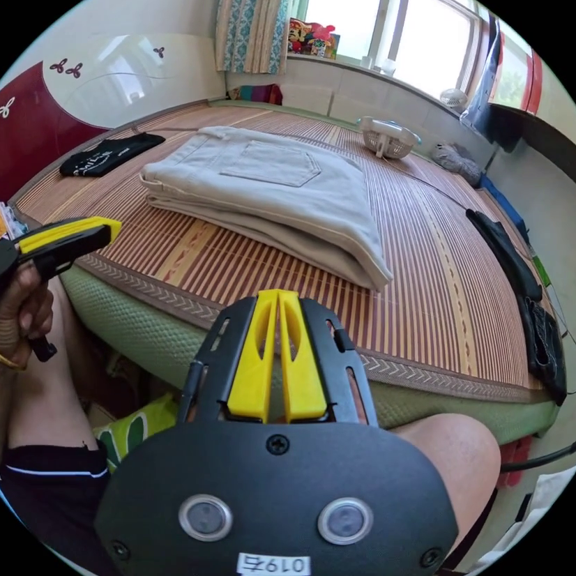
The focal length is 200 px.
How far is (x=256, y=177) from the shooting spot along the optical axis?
1.125 feet

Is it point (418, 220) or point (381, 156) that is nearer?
point (418, 220)

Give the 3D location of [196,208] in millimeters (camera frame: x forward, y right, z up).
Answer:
(352, -183, 161)

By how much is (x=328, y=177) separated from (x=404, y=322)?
339mm

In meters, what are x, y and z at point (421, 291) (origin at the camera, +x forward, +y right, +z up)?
(0.338, 0.265, -0.005)

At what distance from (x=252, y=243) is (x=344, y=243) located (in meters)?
0.16

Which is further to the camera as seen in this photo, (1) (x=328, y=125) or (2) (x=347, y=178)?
(1) (x=328, y=125)

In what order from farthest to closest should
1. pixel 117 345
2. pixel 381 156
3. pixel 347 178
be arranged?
pixel 381 156
pixel 347 178
pixel 117 345

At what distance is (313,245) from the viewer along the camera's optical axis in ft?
1.07

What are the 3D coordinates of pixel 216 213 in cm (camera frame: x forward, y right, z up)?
(34.1, -13.4, 14.3)

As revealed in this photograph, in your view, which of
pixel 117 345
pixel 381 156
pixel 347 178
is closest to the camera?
pixel 117 345

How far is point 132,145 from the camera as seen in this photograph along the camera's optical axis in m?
0.57

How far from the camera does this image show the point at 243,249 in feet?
1.11

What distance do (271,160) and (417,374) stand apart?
1.618ft

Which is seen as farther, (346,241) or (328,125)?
(328,125)

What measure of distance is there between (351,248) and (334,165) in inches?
11.02

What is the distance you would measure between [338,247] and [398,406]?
0.872 feet

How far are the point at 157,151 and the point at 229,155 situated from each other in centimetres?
50.2

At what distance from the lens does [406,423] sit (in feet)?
0.74

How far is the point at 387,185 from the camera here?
23.58 inches

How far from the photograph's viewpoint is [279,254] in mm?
342

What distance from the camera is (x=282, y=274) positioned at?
31.9 centimetres

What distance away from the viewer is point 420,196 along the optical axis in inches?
24.45
